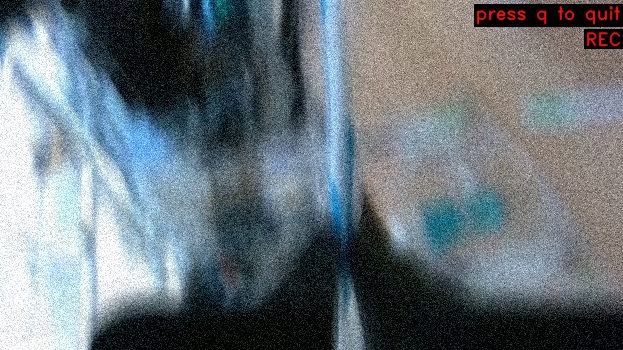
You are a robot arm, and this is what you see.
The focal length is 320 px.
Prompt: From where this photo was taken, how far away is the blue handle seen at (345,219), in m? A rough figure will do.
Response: 0.1 m

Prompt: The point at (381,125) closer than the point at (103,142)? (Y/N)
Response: Y

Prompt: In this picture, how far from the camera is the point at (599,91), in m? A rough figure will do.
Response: 0.2 m

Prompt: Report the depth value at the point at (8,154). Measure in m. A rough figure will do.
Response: 3.2 m

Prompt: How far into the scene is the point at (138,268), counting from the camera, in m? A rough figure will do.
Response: 3.5 m

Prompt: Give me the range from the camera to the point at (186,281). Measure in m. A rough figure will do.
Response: 2.9 m

